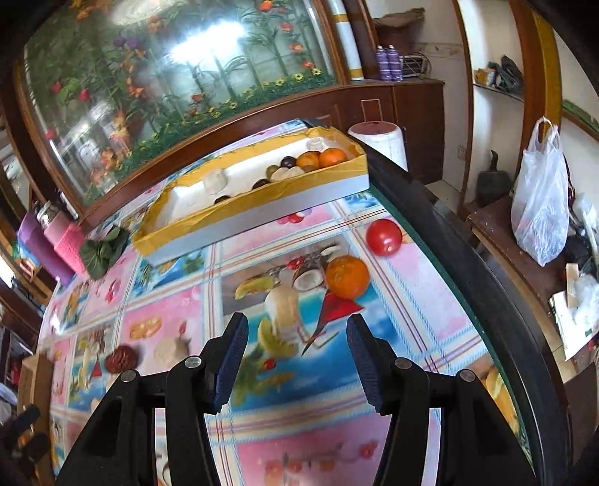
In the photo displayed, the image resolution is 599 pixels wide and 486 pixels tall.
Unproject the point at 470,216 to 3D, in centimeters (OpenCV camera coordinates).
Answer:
(65.1, -15.5, 67.0)

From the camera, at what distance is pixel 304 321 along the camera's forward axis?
16.3 cm

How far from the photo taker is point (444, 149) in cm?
116.8

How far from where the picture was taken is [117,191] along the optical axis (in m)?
1.016

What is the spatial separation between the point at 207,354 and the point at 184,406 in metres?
0.028

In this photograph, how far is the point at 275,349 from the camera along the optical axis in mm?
154

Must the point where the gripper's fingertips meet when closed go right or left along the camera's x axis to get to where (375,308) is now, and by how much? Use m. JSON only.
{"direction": "right", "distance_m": 0.055}

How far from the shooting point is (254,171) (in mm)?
351

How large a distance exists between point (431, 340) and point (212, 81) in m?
1.353

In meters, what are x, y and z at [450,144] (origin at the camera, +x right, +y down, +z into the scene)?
(0.995, -0.729, 1.095)

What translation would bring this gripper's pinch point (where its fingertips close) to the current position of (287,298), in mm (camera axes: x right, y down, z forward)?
(-8, -4, 51)

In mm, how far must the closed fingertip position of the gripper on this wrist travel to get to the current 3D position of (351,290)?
45

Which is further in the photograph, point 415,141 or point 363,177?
point 415,141

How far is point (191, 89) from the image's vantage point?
2.893 feet

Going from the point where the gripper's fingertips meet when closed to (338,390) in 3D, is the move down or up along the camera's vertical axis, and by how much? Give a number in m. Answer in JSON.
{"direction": "down", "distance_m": 0.045}

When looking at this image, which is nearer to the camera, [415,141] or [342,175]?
[342,175]

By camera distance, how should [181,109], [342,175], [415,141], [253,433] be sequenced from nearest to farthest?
[253,433], [342,175], [181,109], [415,141]

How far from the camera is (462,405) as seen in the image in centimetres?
4.4

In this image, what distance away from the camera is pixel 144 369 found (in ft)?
0.544

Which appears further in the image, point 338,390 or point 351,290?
point 351,290

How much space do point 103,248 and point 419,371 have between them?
477 mm

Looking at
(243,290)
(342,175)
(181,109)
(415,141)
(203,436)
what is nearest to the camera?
(203,436)

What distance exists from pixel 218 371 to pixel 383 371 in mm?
57

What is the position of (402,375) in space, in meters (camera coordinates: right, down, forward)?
(0.036, 0.039, 0.064)

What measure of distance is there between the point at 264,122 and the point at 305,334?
3.831 ft

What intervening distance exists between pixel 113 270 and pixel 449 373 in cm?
46.4

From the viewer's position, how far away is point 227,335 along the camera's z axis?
91mm
